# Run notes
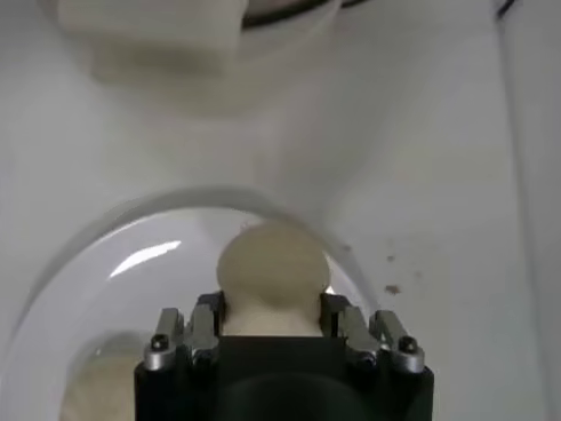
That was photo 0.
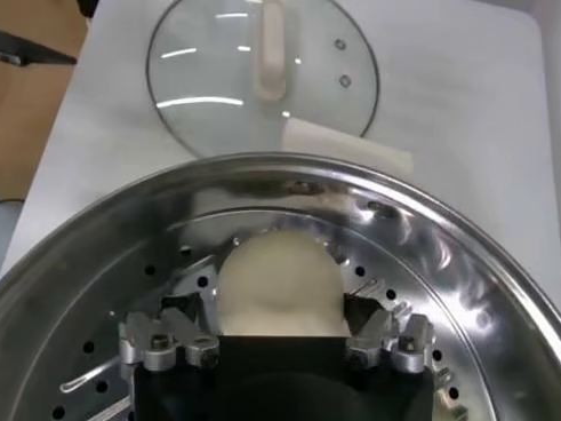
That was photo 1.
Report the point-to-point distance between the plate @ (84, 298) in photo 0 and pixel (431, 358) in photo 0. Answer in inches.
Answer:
13.8 inches
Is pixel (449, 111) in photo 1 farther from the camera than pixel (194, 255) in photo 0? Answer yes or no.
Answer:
yes
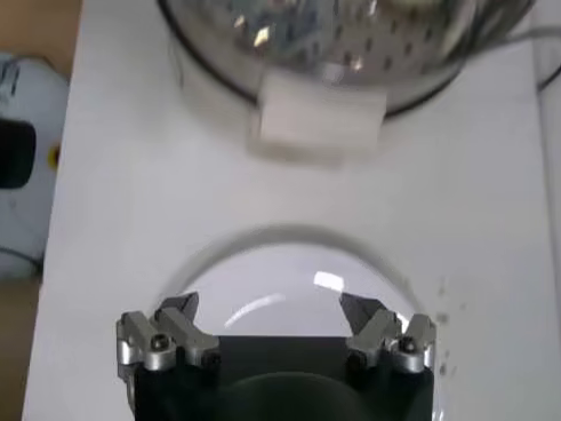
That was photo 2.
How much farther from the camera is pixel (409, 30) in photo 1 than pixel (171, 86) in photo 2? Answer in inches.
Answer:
4.0 inches
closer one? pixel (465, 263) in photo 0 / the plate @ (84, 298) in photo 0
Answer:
the plate @ (84, 298) in photo 0
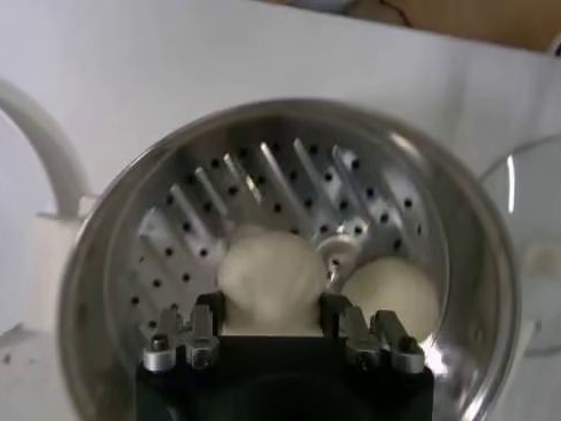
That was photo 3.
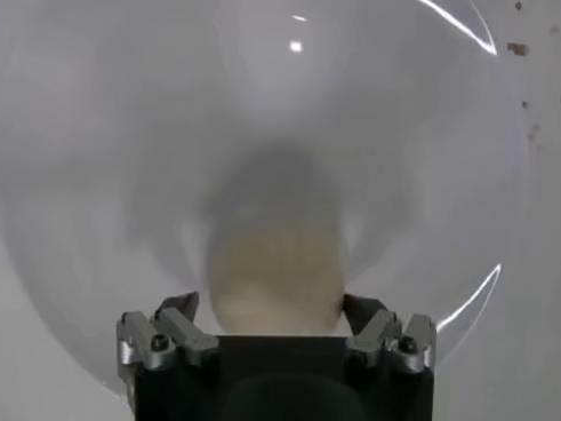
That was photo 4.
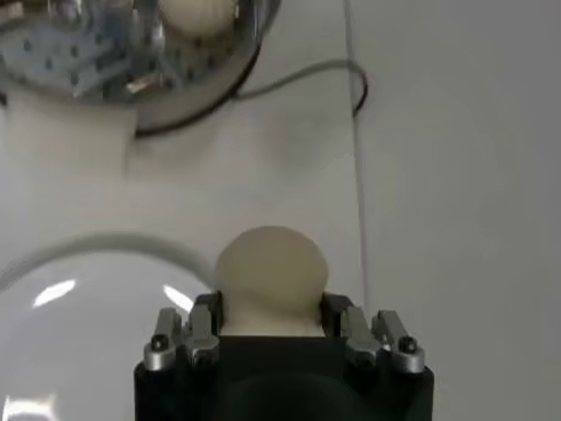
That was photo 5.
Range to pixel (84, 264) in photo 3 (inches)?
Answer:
9.3 inches
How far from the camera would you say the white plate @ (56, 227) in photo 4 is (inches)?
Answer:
8.6 inches
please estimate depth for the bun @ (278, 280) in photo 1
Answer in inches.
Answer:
9.0 inches
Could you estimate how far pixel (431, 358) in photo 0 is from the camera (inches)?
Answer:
15.9 inches
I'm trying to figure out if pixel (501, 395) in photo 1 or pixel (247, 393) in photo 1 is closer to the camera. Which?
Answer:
pixel (247, 393) in photo 1
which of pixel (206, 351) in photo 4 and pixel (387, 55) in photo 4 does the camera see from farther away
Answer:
pixel (387, 55) in photo 4
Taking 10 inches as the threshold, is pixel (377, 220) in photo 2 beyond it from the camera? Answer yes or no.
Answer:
yes
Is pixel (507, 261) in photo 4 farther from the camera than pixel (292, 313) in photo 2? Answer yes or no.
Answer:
no
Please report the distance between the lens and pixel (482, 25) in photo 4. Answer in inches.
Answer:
10.3 inches
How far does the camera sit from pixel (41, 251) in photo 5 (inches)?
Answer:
15.3 inches
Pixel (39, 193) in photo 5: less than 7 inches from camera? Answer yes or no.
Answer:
no
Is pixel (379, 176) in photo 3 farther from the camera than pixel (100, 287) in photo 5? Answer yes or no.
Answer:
no
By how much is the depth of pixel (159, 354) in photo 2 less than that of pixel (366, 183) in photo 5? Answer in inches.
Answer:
15.6 inches
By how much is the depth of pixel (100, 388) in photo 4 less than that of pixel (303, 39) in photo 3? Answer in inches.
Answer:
7.3 inches
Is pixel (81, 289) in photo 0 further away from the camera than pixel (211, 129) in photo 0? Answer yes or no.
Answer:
no
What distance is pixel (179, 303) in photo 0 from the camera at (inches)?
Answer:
13.8 inches
